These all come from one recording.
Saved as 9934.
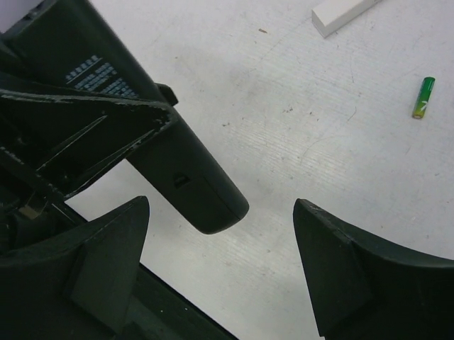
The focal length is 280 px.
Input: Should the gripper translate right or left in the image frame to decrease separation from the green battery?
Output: right
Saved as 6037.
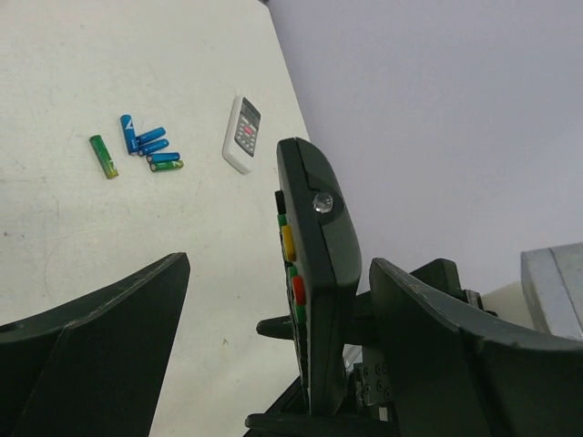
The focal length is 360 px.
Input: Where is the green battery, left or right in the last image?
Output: left
